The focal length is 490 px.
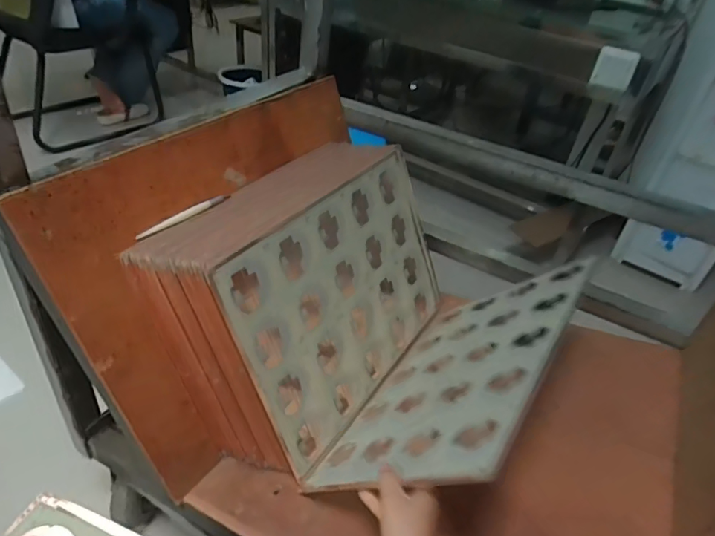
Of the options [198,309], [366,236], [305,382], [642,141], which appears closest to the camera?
[198,309]

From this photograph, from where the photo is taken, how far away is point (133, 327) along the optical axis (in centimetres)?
59.2

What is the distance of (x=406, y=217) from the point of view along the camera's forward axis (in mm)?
861

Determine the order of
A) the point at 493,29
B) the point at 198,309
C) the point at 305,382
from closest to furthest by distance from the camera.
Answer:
1. the point at 198,309
2. the point at 305,382
3. the point at 493,29

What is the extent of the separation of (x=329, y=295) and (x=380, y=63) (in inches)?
64.83

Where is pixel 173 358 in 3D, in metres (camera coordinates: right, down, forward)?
(-0.238, 0.117, 0.629)

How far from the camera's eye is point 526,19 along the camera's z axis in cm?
158.4

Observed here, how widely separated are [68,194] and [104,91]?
1.776 metres

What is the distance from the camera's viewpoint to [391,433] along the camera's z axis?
61.7 centimetres

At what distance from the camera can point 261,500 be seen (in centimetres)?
64.6

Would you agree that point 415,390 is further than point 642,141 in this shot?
No

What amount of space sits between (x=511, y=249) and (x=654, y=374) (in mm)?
891

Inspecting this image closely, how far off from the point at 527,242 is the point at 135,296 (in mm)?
1171

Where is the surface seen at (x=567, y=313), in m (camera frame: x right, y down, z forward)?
(0.257, 0.056, 0.596)

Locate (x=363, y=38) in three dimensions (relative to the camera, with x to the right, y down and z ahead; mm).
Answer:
(23, -955, 2025)

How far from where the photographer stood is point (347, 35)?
2028 millimetres

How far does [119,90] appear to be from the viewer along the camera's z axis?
2.008 meters

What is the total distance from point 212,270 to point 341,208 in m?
0.242

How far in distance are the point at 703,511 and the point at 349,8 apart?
4.793ft

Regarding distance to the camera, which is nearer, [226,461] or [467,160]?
[226,461]

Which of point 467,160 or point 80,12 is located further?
point 80,12

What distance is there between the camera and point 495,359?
60.9 cm

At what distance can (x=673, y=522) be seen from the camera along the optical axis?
55.6 centimetres
